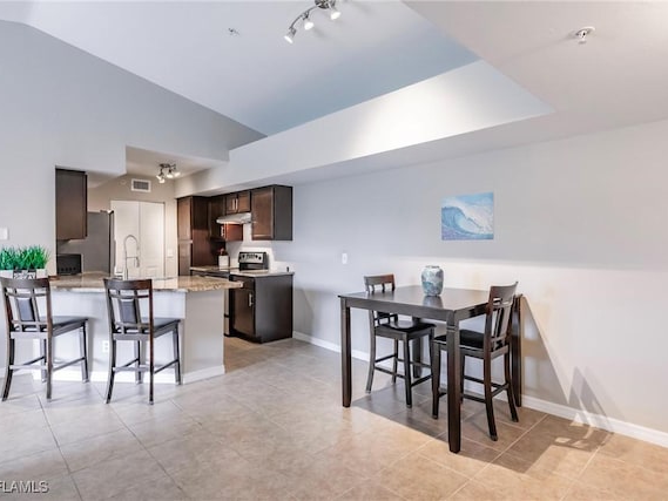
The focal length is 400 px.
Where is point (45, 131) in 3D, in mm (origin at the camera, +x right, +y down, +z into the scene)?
(-3003, -1234, 4202)

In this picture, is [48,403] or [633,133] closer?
[633,133]

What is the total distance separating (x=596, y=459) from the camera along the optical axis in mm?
2340

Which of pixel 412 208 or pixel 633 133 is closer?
pixel 633 133

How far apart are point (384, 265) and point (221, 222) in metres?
2.93

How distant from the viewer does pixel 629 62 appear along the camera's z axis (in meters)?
1.76

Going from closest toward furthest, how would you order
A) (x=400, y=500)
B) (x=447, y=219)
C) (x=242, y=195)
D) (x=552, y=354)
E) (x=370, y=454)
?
(x=400, y=500), (x=370, y=454), (x=552, y=354), (x=447, y=219), (x=242, y=195)

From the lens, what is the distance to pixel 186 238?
643cm

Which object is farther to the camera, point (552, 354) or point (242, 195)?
point (242, 195)

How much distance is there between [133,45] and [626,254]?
4.77 metres

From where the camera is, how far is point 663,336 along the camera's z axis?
8.21 feet

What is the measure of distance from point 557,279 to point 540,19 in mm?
2052

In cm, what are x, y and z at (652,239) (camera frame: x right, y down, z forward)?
(207, -7, 253)

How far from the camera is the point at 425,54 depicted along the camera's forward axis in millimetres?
3356

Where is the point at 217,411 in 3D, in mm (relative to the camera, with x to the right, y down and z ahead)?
(-886, 1228, 3054)

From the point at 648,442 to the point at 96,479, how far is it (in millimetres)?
3340

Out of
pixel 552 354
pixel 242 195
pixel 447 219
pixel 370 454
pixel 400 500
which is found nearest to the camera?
pixel 400 500

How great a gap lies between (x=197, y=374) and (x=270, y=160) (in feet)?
7.92

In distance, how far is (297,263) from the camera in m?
5.28

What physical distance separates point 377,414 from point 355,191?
241 cm

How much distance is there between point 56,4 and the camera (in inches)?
147

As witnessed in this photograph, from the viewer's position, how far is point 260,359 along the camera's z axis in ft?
14.4

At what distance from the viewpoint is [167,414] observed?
9.84 ft
